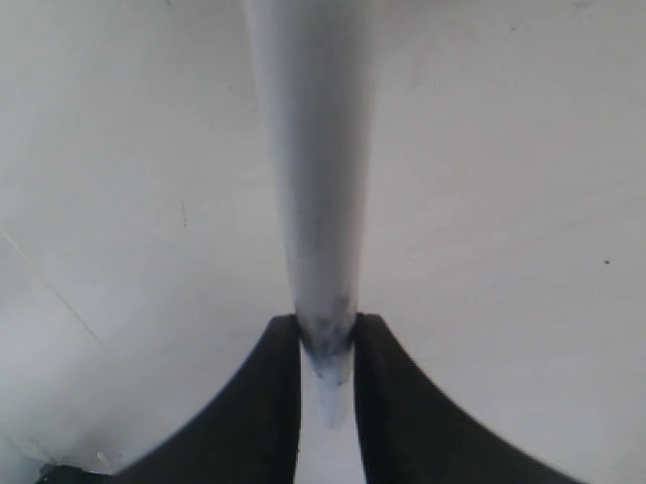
The depth of pixel (23, 197) exceeds that of pixel (527, 413) by 0.17 m.
The depth of pixel (124, 31) exceeds that of pixel (369, 146) by 0.04 m.
The depth of pixel (554, 450) exceeds that of pixel (553, 51) by 0.08 m.
Pixel (114, 159) appears at a camera distance of 0.28 m.
Between pixel (527, 413) and pixel (124, 31), the distance is 0.24 m.
